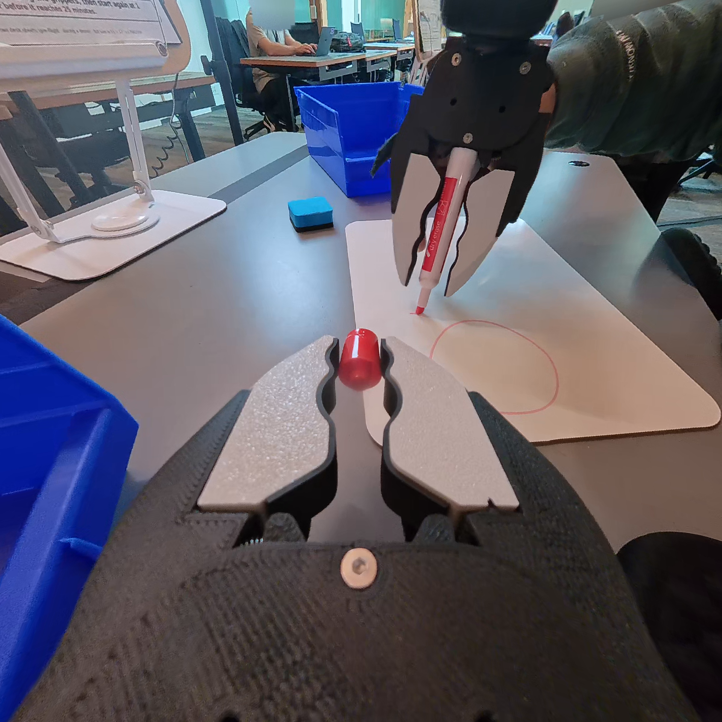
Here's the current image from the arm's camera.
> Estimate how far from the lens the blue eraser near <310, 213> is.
36.9 centimetres
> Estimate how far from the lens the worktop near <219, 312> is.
27.0 centimetres
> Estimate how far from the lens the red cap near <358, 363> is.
12.0 centimetres
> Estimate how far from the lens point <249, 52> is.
316.3 centimetres
